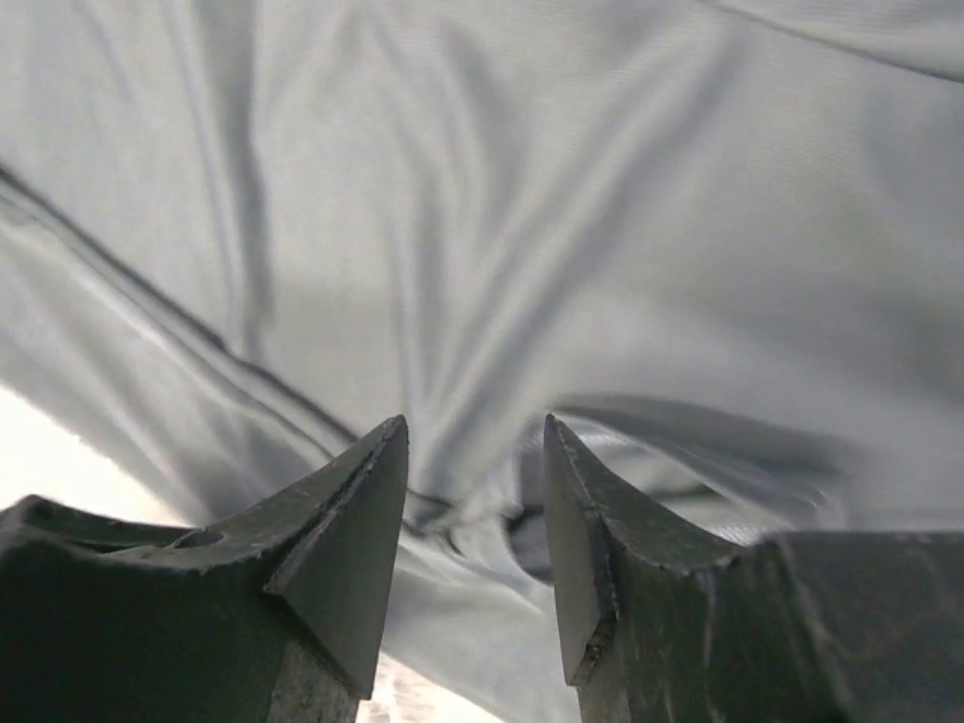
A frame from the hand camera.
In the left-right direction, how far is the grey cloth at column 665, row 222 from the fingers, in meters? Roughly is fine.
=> Maybe 0.06 meters right.
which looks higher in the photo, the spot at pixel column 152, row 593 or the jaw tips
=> The jaw tips are higher in the photo.
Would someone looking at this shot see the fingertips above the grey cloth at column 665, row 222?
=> No.
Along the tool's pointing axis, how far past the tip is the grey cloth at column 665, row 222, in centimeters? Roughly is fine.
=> 7 centimeters or so.
